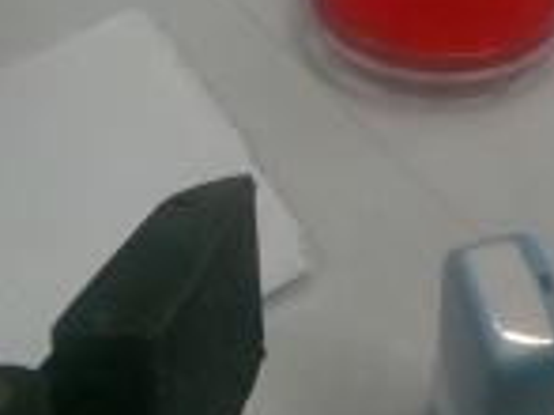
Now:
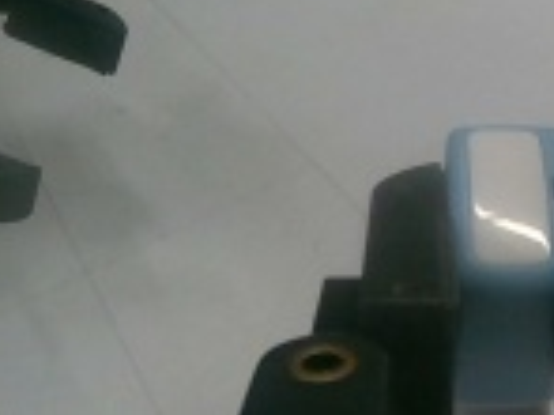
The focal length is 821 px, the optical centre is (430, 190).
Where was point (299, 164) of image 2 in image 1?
out of view
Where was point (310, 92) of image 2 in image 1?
out of view
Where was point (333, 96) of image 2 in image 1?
out of view
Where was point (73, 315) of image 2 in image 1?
out of view
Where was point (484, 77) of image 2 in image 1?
out of view
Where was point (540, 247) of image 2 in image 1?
moved
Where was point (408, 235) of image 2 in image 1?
on the gripper
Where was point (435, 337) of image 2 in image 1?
on the gripper
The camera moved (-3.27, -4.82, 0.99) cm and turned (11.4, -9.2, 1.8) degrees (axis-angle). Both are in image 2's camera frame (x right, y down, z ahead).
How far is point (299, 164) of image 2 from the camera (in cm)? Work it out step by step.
In image 1: out of view, so can't triangulate
Estimated depth ≈ 32.5 cm
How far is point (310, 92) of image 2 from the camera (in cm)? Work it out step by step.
In image 1: out of view, so can't triangulate
Estimated depth ≈ 36.4 cm
